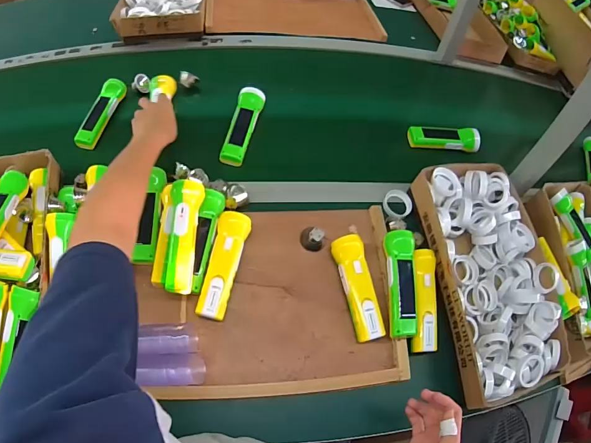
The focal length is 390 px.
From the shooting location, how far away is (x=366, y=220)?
677 millimetres

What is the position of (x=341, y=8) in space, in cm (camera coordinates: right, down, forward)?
(16.6, -61.8, 101.2)

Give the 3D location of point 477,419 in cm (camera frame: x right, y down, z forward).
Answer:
(47.2, 46.7, 77.7)

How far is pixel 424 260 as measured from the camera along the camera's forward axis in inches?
24.14

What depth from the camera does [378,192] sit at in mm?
712

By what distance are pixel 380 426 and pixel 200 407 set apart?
267 mm

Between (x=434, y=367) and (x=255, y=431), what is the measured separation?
31.4 cm

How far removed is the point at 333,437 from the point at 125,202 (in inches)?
16.66

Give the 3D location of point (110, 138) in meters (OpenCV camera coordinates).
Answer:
(-0.385, -0.179, 0.734)

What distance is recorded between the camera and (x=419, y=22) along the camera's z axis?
3.546 ft

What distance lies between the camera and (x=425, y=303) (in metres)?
0.587

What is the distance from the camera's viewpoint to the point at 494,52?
99.6 cm

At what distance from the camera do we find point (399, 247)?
60.8cm

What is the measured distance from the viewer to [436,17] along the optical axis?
1.035 metres

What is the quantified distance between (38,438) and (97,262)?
175mm

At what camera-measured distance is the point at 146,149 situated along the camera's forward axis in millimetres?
511
